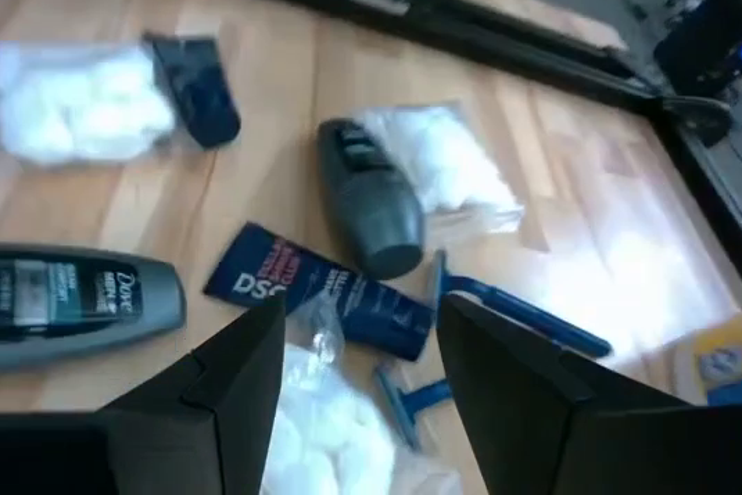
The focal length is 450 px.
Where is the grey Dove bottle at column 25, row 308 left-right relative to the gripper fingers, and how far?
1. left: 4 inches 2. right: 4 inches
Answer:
1
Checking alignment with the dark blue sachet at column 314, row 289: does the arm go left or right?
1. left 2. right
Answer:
1
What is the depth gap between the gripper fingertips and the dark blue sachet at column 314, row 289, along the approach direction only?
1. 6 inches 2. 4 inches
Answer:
2
